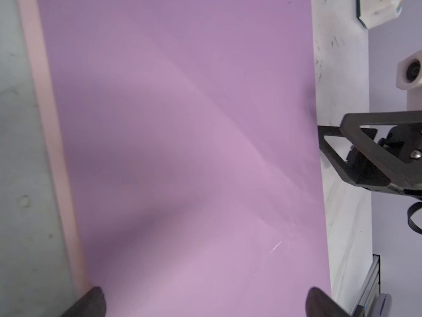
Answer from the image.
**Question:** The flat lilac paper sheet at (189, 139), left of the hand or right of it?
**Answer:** left

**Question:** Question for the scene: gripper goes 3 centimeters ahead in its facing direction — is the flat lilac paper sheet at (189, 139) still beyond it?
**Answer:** Yes.

